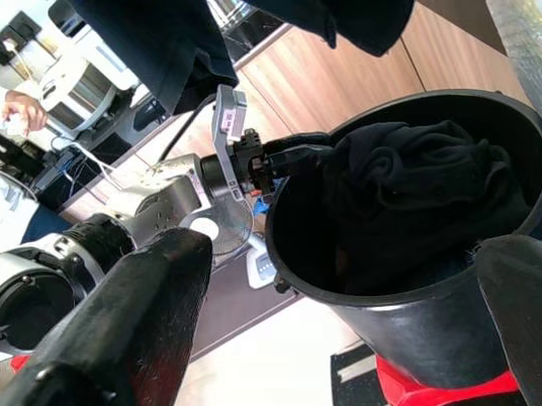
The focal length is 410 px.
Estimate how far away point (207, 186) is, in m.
0.409
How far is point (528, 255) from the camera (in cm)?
8.1
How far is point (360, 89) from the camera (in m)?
1.214
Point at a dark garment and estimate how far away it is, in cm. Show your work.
Location: (415, 194)
Endpoints: (332, 221), (515, 178)
Apparent span = sqrt((515 - 332)^2 + (221 - 178)^2) = 188 px
Physical span ≈ 19.6 cm
Depth = focal length * physical span / apparent span = 410 * 19.6 / 188 = 42.7 cm
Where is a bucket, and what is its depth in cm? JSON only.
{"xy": [435, 330], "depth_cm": 35.1}
